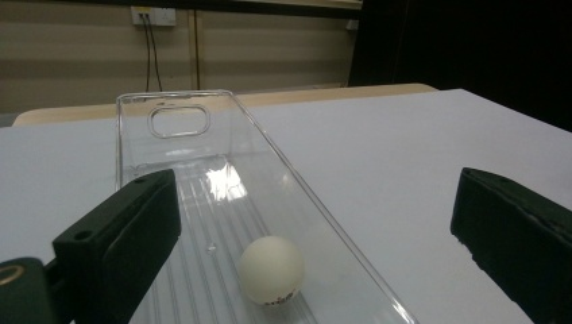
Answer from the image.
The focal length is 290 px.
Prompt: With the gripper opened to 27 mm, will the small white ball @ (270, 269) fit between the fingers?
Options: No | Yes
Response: No

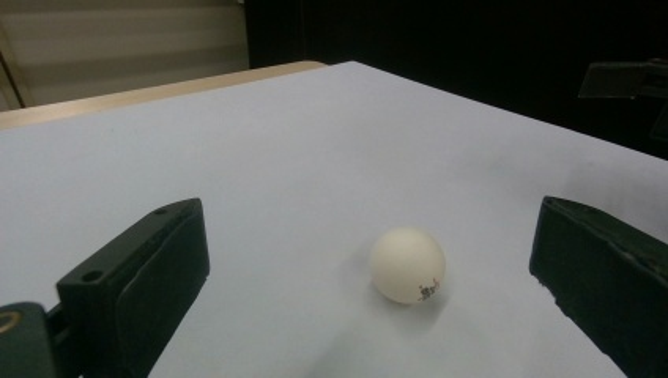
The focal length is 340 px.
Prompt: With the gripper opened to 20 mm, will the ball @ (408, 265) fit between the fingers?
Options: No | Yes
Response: No

